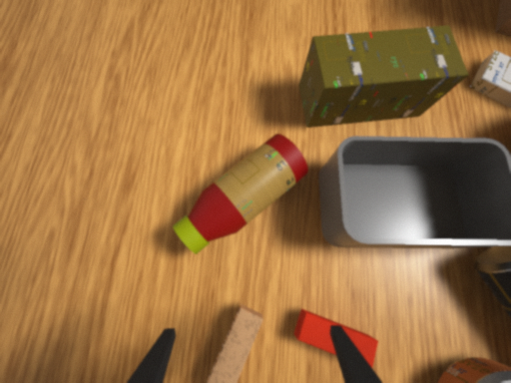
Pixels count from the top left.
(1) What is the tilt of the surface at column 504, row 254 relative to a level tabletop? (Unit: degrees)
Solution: ~90°
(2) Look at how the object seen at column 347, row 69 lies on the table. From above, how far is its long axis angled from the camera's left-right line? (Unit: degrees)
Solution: ~7°
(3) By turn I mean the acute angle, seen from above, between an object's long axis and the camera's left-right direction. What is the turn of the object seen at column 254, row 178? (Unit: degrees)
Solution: ~40°
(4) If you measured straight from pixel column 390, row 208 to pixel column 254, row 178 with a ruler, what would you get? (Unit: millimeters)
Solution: ~135mm
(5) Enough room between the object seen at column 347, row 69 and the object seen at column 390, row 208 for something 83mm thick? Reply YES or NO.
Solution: NO
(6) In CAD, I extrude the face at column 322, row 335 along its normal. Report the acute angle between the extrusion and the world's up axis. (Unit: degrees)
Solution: ~0°
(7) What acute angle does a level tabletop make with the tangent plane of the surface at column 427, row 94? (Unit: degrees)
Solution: ~90°
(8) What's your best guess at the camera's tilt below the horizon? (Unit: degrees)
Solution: ~75°
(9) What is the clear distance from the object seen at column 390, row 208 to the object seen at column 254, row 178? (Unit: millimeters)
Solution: ~16mm
